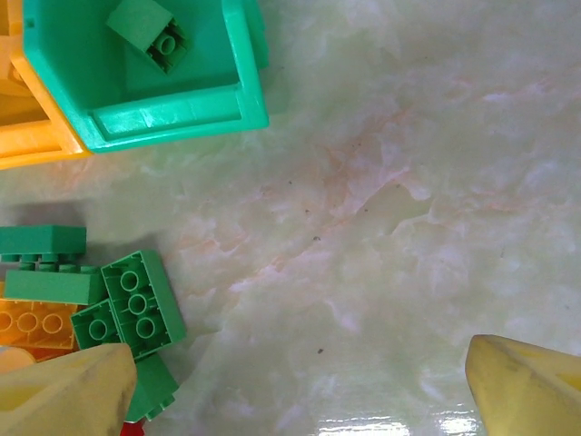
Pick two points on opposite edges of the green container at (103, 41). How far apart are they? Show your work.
Real size ≈ 12.2 cm
Edges: (40, 76), (258, 76)
Size in pixels = 258 − 40 = 218 px
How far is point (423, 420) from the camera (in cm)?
21.1
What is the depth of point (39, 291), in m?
0.23
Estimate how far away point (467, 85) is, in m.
0.23
